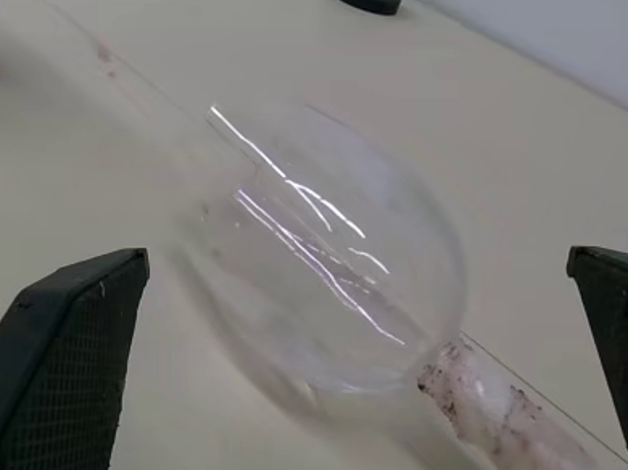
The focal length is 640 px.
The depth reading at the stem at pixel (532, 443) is 0.19 metres.
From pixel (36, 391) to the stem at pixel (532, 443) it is 0.16 metres.
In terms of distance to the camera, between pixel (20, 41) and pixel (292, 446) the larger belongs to pixel (20, 41).
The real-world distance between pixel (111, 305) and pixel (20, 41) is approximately 0.29 metres.
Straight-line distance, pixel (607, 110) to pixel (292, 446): 0.47 metres.
